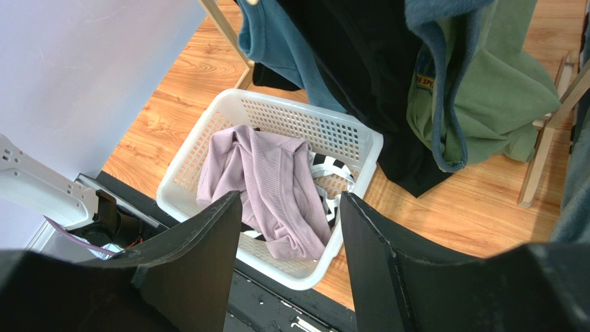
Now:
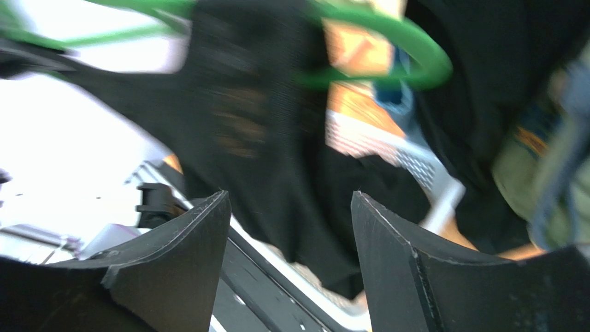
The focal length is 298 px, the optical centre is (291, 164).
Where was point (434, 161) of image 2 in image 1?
[354, 123]
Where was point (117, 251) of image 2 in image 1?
on the gripper
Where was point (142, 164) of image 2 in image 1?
[77, 177]
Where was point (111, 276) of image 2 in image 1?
on the gripper
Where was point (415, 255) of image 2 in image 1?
on the gripper
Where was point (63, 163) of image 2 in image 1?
out of view
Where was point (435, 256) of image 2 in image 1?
on the gripper
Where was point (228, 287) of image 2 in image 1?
hidden
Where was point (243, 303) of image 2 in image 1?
hidden
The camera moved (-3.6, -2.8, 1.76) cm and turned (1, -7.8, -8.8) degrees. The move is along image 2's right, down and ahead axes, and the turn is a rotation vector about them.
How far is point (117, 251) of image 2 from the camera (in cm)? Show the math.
Same point in image 1: it moves with the camera, so can't triangulate
Depth by eye ~ 7.8 cm
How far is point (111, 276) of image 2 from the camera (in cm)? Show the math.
Same point in image 1: it moves with the camera, so can't triangulate
Depth by eye ~ 5.4 cm
